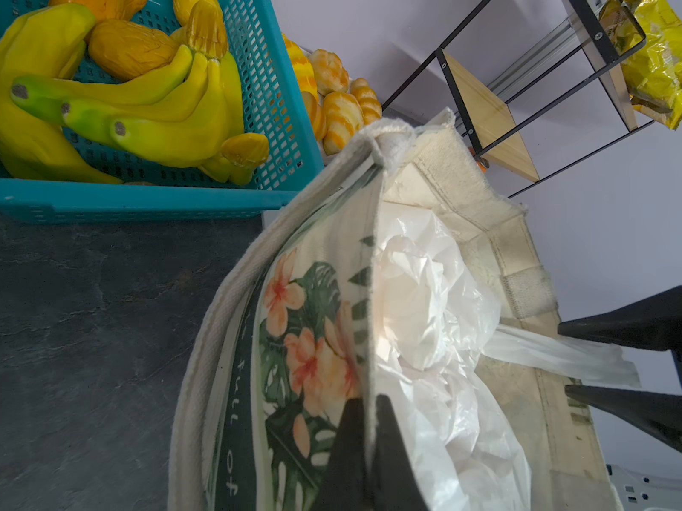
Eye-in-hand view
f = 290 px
nearest pick (point (267, 35), point (530, 170)):
point (267, 35)
point (531, 437) / point (346, 452) distance (meters):
0.207
range to point (156, 196) (meters):
0.200
camera range to point (346, 452) (meters):
0.068
